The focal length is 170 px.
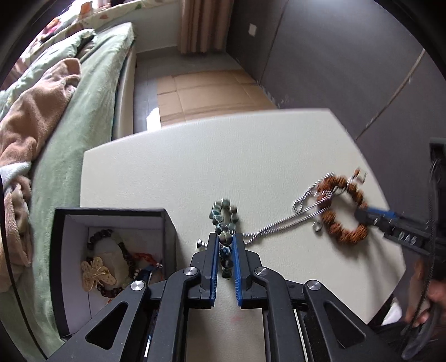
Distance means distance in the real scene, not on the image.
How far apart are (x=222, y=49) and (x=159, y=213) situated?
174.0 cm

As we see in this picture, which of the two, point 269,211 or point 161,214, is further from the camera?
point 269,211

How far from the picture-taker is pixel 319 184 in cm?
19.5

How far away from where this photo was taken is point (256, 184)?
0.189 m

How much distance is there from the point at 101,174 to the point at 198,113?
762 millimetres

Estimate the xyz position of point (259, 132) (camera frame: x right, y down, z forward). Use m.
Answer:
(0.048, -0.083, 0.221)

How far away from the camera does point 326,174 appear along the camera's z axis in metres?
0.209

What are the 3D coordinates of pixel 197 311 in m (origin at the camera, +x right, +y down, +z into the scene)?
(-0.025, 0.107, 0.129)

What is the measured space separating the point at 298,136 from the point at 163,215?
220 mm

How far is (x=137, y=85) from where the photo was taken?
0.892m

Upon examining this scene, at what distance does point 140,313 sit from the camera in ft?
0.163

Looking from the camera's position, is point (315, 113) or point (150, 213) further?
point (315, 113)

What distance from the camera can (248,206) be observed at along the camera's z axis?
177 millimetres

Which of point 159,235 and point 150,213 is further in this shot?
point 159,235

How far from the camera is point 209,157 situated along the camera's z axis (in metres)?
0.195

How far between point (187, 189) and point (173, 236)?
56mm

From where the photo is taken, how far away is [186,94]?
0.886 meters
